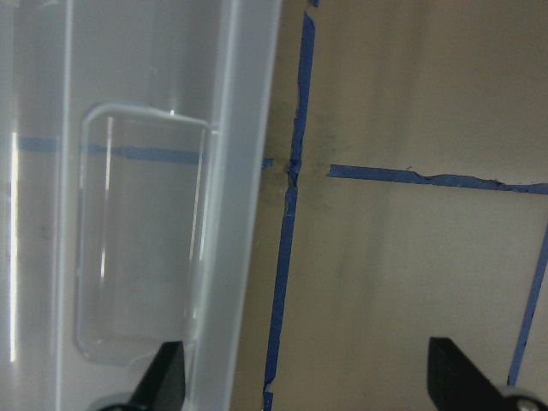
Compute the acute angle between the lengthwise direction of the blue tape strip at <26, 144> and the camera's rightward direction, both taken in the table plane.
7 degrees.
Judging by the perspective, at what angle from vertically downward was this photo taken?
14 degrees.
